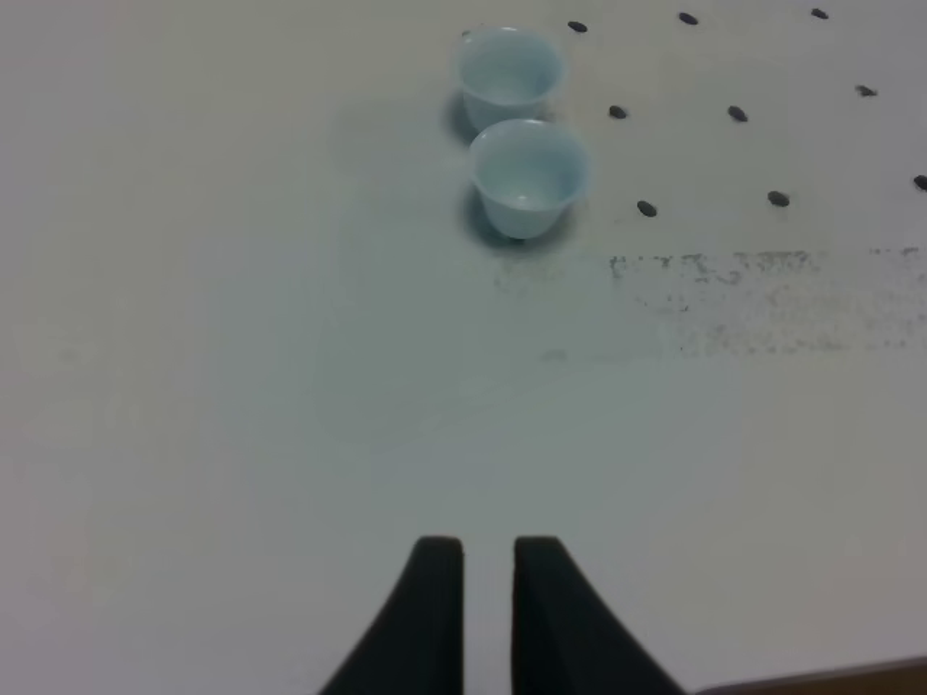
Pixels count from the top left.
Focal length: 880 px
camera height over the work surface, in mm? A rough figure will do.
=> 327 mm.
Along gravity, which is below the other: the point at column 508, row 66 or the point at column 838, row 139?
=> The point at column 838, row 139.
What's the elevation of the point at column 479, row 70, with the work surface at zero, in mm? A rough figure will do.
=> 26 mm.
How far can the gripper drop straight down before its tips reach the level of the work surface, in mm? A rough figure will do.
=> 208 mm.
